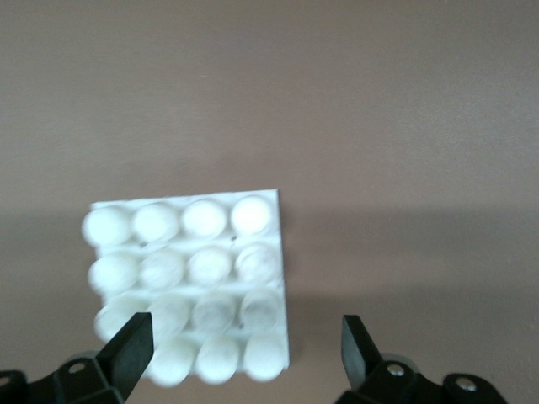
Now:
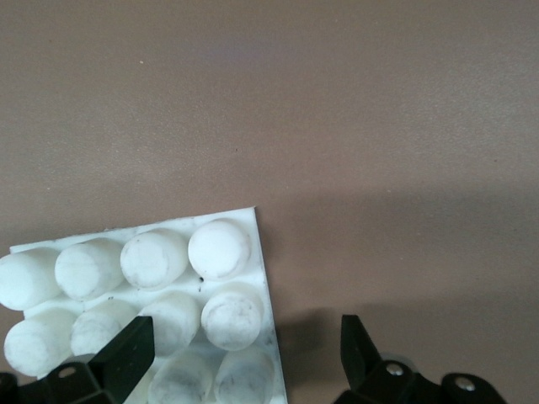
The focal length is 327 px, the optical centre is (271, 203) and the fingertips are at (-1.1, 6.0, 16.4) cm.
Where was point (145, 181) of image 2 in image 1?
[198, 163]
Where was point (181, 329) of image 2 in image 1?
[219, 270]
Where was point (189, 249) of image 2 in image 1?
[232, 214]
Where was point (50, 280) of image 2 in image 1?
[127, 229]
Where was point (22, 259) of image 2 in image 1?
[109, 212]
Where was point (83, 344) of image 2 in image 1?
[151, 274]
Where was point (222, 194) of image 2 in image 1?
[255, 178]
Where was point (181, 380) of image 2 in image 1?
[217, 306]
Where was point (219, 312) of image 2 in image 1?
[250, 259]
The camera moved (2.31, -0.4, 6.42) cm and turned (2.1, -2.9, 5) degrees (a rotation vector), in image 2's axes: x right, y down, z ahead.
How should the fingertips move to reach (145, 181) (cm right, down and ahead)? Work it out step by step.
Match in image 1: (198, 163)
Lens distortion: small
With the camera's turn undone = (198, 163) rotated by (-2.1, 2.9, -5) degrees = (213, 181)
Shift in x = 213 - 145 = 68 px
Pixels from centre = 213 - 271 = -58 px
Depth = (focal length * move right - pixels from centre * move ahead) / shift = (327 * 2.31 - (-58) * 6.42) / 68 = (755.37 - (-372.36)) / 68 = 1127.73 / 68 = 16.6 cm
Right of the camera = (x - centre x) * depth / focal length = (145 - 271) * 16.6 / 327 = -6.4 cm
Down from the camera = (y - centre y) * depth / focal length = (181 - 203) * 16.6 / 327 = -1.1 cm
Offset = (right, down, depth) - fingertips = (-6.4, -1.1, 16.6) - (-1.1, 6.0, 16.4) = (-5.3, -7.1, 0.2) cm
Between the fingers? no
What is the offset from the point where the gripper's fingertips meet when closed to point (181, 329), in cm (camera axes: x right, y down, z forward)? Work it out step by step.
Match in image 1: (219, 270)
Lens distortion: small
With the camera's turn undone = (219, 270) rotated by (-2.1, 2.9, -5) degrees = (242, 286)
Shift in x = 242 - 181 = 61 px
Pixels from centre = 242 - 271 = -29 px
Depth = (focal length * move right - pixels from centre * move ahead) / shift = (327 * 2.31 - (-29) * 6.42) / 61 = (755.37 - (-186.18)) / 61 = 941.55 / 61 = 15.4 cm
Right of the camera = (x - centre x) * depth / focal length = (181 - 271) * 15.4 / 327 = -4.2 cm
Down from the camera = (y - centre y) * depth / focal length = (329 - 203) * 15.4 / 327 = 5.9 cm
Offset = (right, down, depth) - fingertips = (-4.2, 5.9, 15.4) - (-1.1, 6.0, 16.4) = (-3.1, -0.1, -1.0) cm
Between the fingers? maybe
